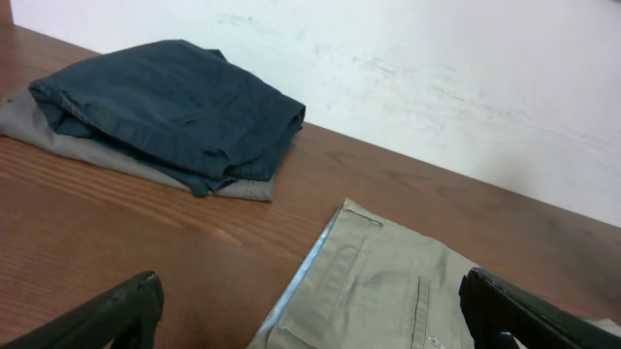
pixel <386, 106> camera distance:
579 mm
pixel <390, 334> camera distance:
275 mm
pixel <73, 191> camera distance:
301 mm
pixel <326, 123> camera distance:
605 mm
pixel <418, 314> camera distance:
301 mm
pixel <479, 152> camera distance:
614 mm
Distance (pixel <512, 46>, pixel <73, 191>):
639 mm
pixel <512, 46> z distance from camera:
511 mm
